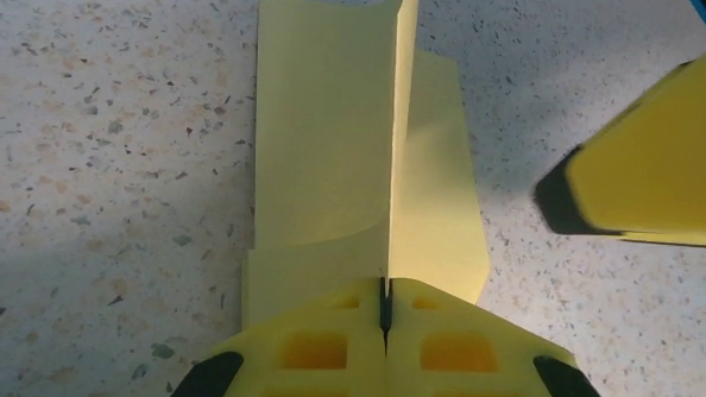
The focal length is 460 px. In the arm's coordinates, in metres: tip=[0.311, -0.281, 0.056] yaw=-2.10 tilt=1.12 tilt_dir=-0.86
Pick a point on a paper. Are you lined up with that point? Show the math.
Paper: at (365, 187)
Going straight down, the gripper lands at: (294, 332)
Offset right in the image ≈ 0.021 m
Offset up in the image ≈ 0.048 m
Image right, in the arm's axes = (cos(yaw), sin(yaw)) = (cos(-2.10), sin(-2.10)) = (-0.505, -0.863)
Image up, in the arm's axes = (-sin(yaw), cos(yaw)) = (0.863, -0.505)
Move = offset right · image right + offset up · image up = 0.021 · (-0.505, -0.863) + 0.048 · (0.863, -0.505) = (0.031, -0.042) m
Goal = tip + move = (0.311, -0.281) + (0.031, -0.042) = (0.342, -0.323) m
Distance to move = √(0.031² + (-0.042)²) = 0.052 m
Lined up (within 0.02 m)? 0.052 ≥ 0.02, so no
